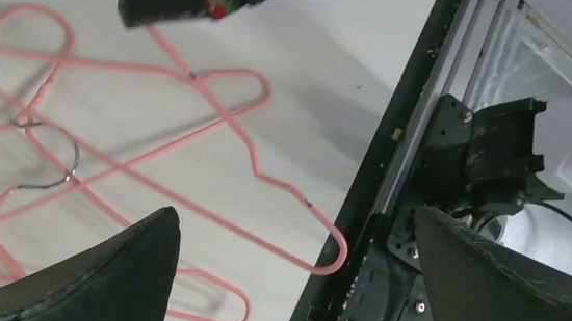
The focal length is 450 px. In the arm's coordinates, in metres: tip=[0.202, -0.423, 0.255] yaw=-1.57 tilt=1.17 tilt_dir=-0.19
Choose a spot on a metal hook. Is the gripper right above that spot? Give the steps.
Metal hook: pixel (16, 123)
Where the gripper would land: (177, 250)
Gap right in the image ≈ -0.125 m
Gap up in the image ≈ 0.091 m
Image right, in the arm's axes = (cos(yaw), sin(yaw)) = (cos(-1.57), sin(-1.57)) = (0.001, -1.000)
Image up, in the arm's axes = (-sin(yaw), cos(yaw)) = (1.000, 0.001)
Move = gap right × image right + gap up × image up = -0.125 × (0.001, -1.000) + 0.091 × (1.000, 0.001) = (0.091, 0.125) m
Goal = tip + move = (0.202, -0.423) + (0.091, 0.125) = (0.293, -0.298) m
Length of the move = √(0.091² + 0.125²) = 0.155 m
Lined up (within 0.02 m)? 0.155 ≥ 0.02, so no
